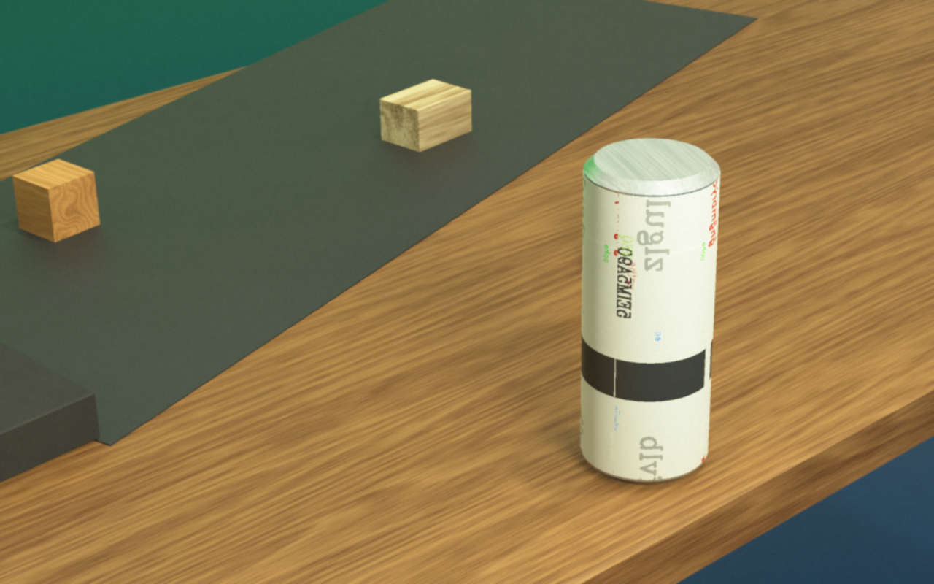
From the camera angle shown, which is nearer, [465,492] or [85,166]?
[465,492]

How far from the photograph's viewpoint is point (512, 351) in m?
0.86

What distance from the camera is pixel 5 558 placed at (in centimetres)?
71.5

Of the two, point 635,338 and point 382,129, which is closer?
point 635,338

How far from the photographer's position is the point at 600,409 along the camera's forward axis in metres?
0.74

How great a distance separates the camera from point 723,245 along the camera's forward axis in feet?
3.17

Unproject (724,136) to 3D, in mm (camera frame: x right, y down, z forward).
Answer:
(155, -93, 1109)

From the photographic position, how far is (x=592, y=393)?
29.37 inches

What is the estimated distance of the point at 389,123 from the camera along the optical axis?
3.619 ft

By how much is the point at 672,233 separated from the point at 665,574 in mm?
137

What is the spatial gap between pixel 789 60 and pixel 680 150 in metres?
0.54

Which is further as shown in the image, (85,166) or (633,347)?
(85,166)

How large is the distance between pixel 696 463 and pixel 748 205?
0.951 feet

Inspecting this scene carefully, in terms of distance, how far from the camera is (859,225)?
0.99 metres

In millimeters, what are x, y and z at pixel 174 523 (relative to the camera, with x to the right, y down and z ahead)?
(-117, 92, 735)

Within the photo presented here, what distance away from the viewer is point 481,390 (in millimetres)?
829

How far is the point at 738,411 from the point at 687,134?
339 mm

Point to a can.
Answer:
(648, 308)
